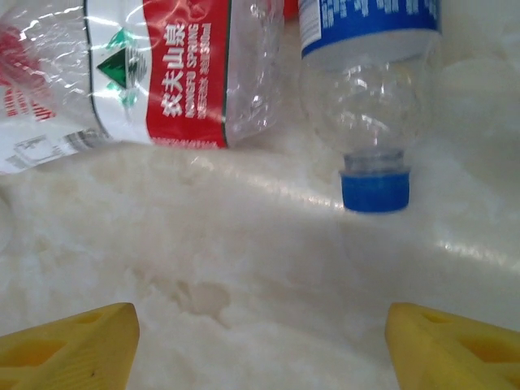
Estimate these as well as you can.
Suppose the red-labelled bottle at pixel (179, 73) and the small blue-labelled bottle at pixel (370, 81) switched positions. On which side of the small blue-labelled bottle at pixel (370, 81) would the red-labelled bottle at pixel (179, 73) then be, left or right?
right
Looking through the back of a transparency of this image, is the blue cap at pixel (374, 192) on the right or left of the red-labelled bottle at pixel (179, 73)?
left
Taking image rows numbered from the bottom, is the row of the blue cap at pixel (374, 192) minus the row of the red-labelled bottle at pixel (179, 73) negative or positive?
negative
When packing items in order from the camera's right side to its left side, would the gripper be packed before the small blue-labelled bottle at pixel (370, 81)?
no
